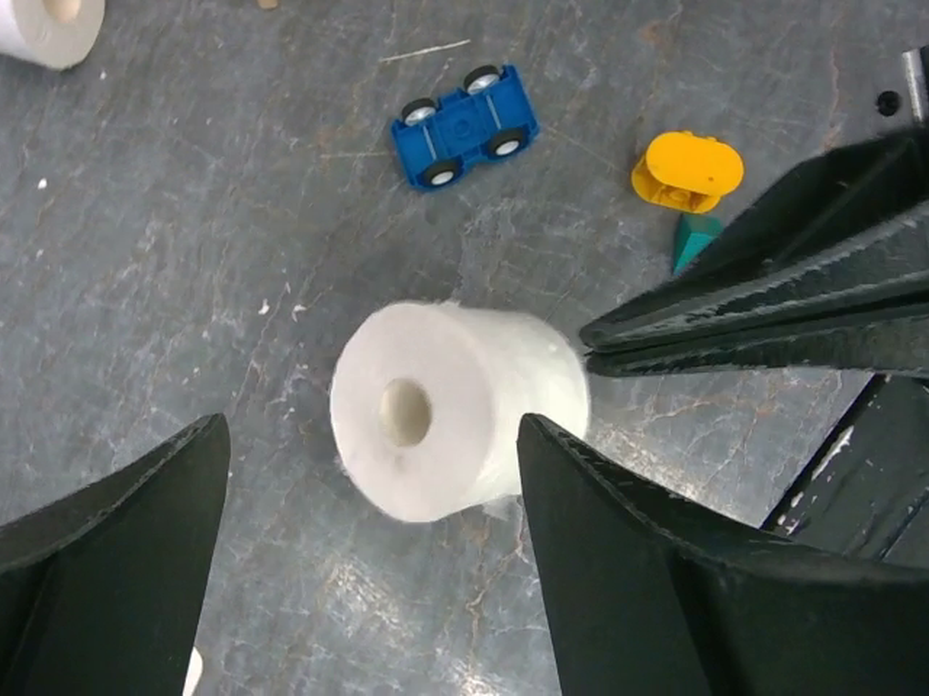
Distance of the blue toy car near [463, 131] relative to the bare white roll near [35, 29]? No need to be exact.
~31 centimetres.
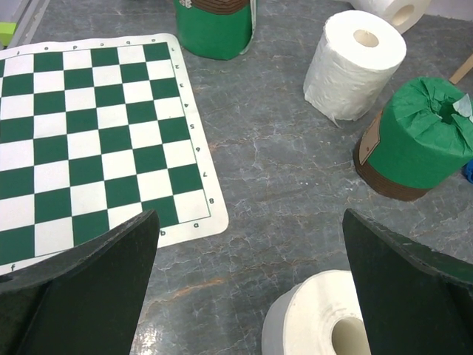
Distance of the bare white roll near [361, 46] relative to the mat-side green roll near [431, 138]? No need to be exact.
~15 centimetres.
